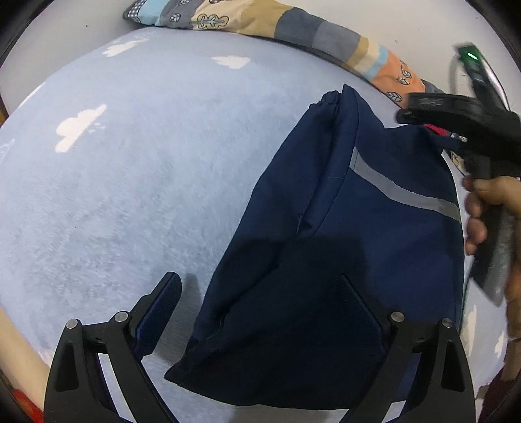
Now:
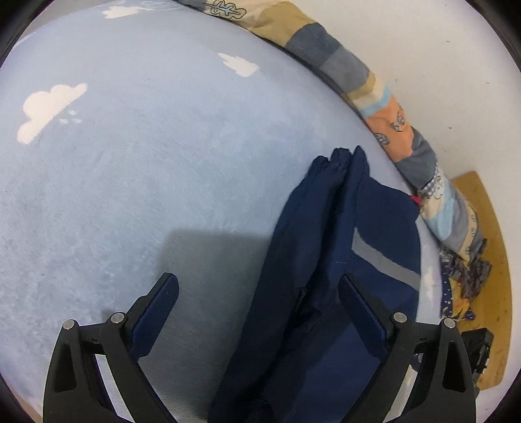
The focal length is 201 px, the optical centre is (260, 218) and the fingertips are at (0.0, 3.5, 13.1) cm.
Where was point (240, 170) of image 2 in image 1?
[235, 131]
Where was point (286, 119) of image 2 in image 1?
[280, 90]
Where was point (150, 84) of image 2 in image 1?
[155, 90]
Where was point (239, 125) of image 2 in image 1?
[233, 101]
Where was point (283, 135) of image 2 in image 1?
[277, 102]
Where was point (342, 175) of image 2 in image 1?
[332, 110]
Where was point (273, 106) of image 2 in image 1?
[266, 83]
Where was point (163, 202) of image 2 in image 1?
[171, 162]
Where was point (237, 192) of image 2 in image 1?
[234, 146]
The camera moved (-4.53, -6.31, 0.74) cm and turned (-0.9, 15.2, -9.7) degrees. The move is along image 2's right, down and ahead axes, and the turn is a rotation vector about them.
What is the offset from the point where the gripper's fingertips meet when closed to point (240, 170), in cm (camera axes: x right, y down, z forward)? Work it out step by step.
Same point in image 1: (235, 131)
Lens distortion: too large to triangulate
Estimated depth ≈ 19.0 cm
Right of the camera ≈ -2.0 cm
Down from the camera ≈ -4.7 cm
From the fingertips = (right, down, depth) - fingertips = (-2.0, -4.7, 19.0) - (0.0, 3.5, 13.1) = (-2.0, -8.2, 5.9) cm
Between the fingers? no
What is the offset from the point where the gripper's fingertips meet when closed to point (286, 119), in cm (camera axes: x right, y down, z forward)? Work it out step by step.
Same point in image 1: (280, 90)
Lens distortion: too large to triangulate
Estimated depth ≈ 27.3 cm
Right of the camera ≈ 3.9 cm
Down from the camera ≈ -14.8 cm
From the fingertips = (right, down, depth) - fingertips = (3.9, -14.8, 27.3) - (0.0, 3.5, 13.1) = (3.9, -18.3, 14.2) cm
Between the fingers? no
